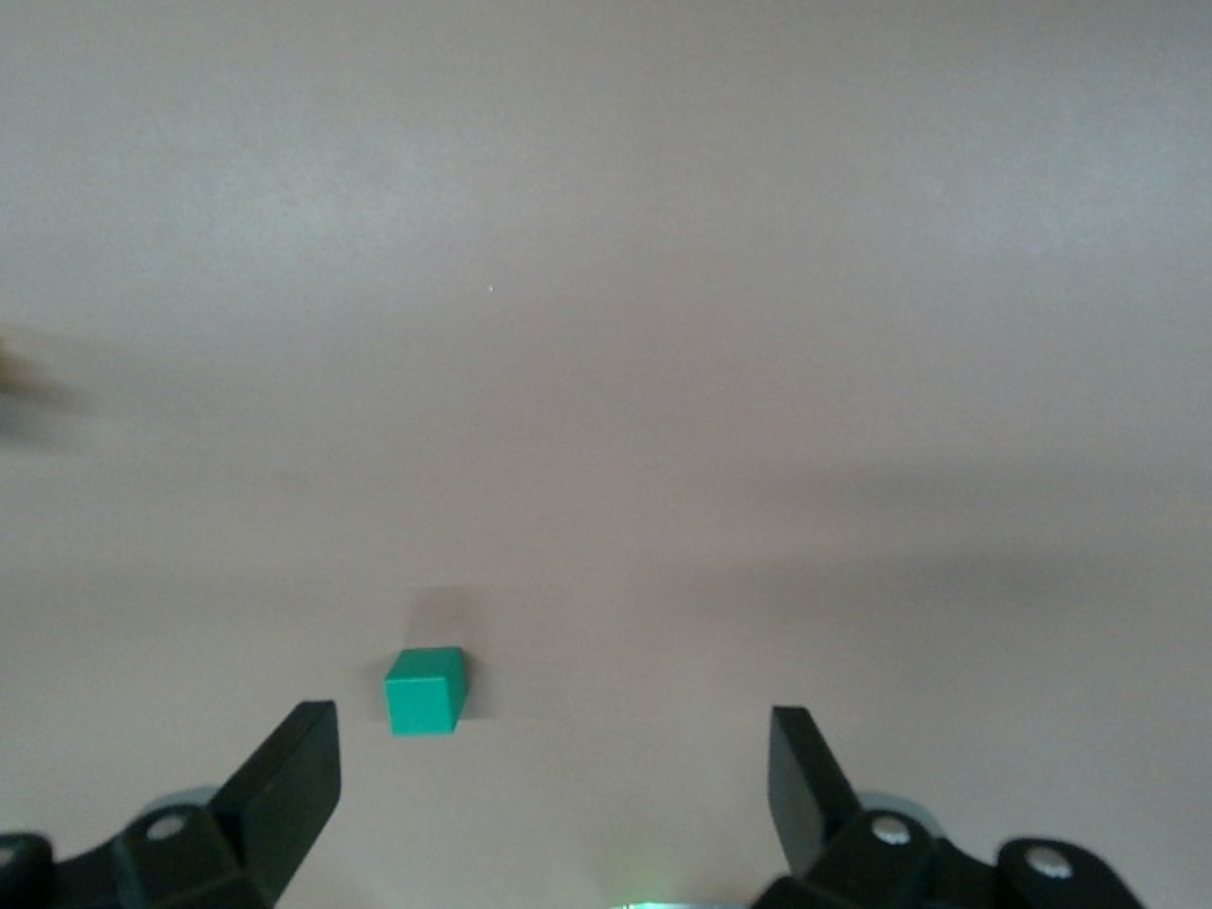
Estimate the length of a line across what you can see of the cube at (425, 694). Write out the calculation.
Physical size ~ 6.6 cm
Edges: (425, 648), (425, 733)
Size in the image = 733 - 648 = 85 px
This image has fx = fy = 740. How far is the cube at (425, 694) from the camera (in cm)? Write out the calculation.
Distance = focal length * physical size / size in the image = 740 * 6.6 / 85 = 57.5 cm
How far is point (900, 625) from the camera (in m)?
0.592
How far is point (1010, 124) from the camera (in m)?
0.511
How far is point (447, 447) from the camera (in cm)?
56.5
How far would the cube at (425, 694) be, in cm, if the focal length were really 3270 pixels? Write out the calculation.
Distance = focal length * physical size / size in the image = 3270 * 6.6 / 85 = 253.9 cm
